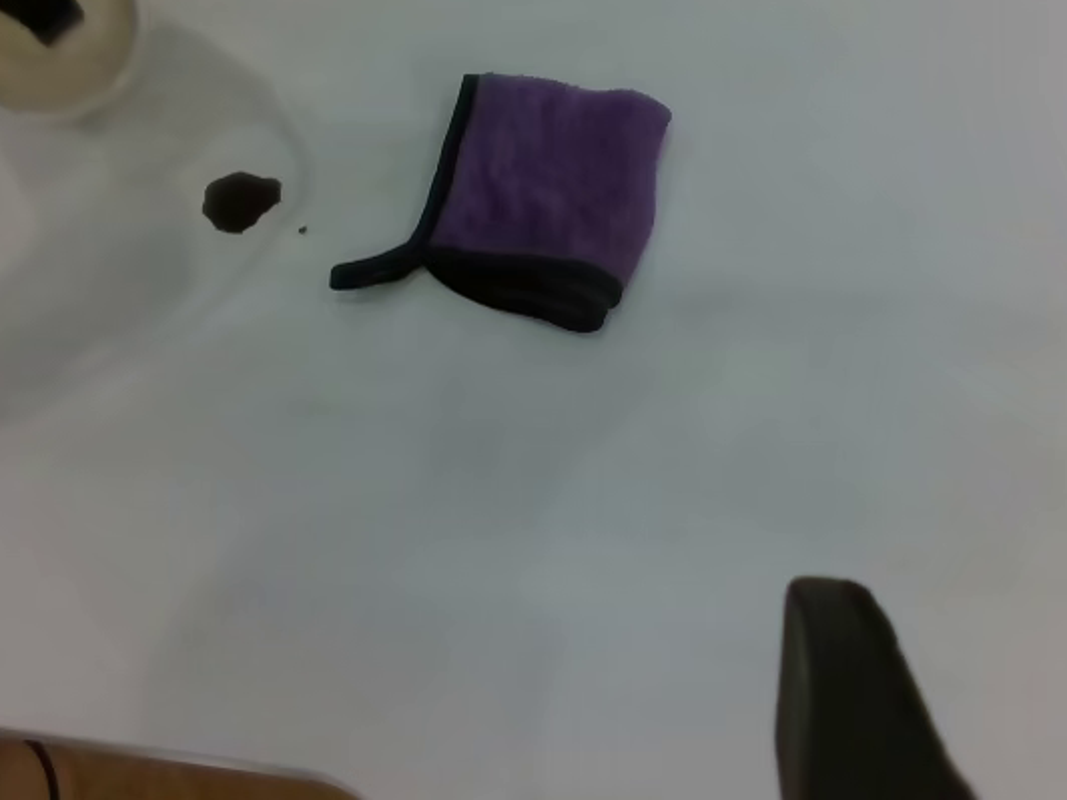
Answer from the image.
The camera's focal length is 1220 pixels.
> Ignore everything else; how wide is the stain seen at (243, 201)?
Width-wise, the stain seen at (243, 201) comes in at 3.5 cm.
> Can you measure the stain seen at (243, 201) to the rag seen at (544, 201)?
The stain seen at (243, 201) and the rag seen at (544, 201) are 15.4 cm apart.
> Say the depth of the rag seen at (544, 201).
The rag seen at (544, 201) has a depth from the camera of 57.7 cm.
